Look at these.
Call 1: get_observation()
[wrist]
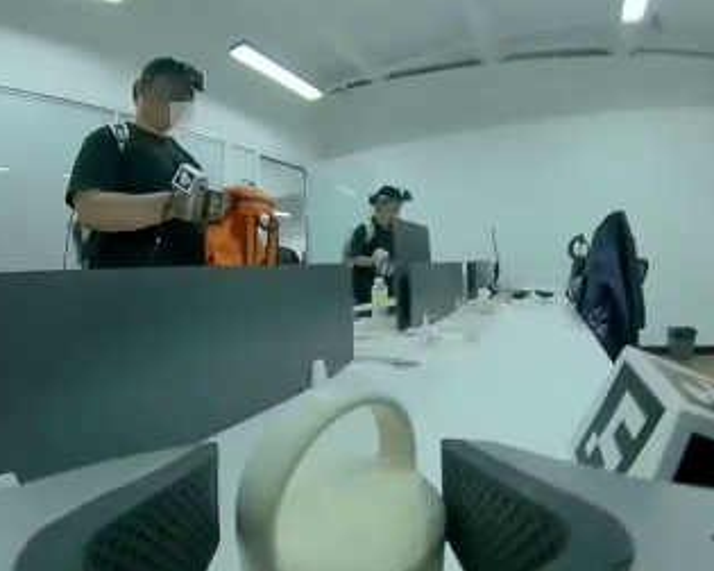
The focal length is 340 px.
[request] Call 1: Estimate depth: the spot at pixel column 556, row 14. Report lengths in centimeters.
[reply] 241.6 cm
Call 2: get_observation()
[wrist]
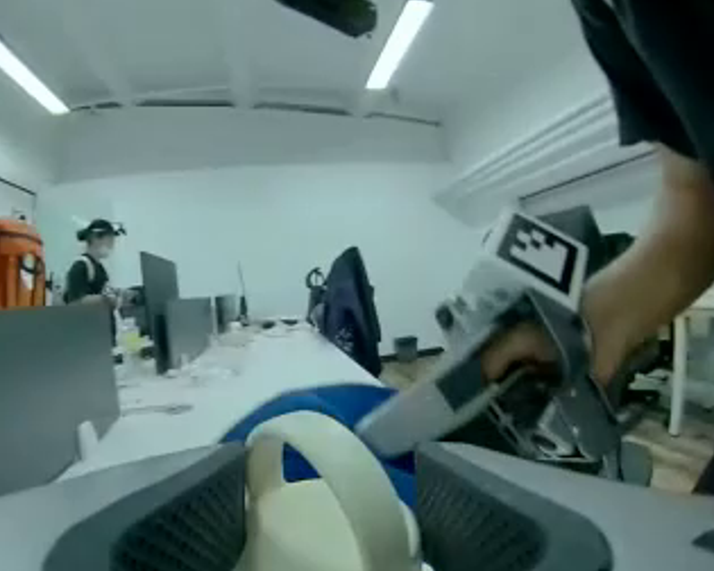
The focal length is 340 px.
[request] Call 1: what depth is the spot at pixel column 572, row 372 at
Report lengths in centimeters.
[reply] 67.3 cm
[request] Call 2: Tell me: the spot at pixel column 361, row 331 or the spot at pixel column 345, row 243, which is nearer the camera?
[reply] The spot at pixel column 361, row 331
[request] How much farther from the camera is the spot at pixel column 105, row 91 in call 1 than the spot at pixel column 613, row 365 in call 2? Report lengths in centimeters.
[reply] 175.5 cm
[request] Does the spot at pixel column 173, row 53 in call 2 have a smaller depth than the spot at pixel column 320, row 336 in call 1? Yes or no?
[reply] No
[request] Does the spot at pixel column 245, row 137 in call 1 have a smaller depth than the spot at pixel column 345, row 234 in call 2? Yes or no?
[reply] Yes
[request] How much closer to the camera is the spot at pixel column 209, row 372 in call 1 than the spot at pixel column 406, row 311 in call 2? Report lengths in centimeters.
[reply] 342.2 cm
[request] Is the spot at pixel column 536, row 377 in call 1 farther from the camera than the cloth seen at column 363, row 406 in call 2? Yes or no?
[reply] Yes
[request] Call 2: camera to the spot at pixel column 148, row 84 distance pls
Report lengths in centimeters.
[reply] 292.4 cm
